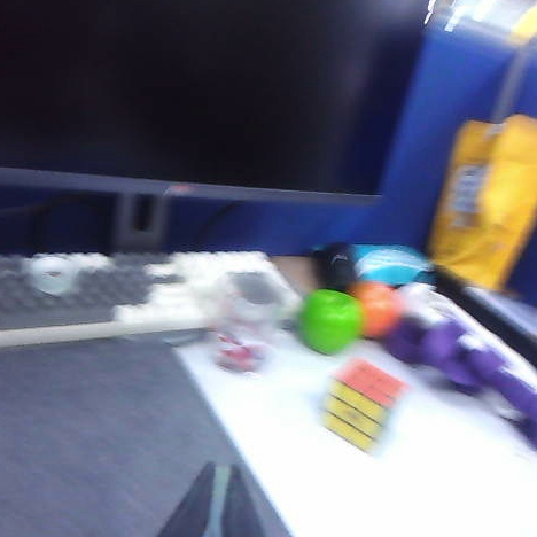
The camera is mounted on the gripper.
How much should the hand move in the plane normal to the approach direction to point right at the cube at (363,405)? right: 93 mm, then down: 283 mm
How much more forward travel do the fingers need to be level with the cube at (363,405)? approximately 308 mm
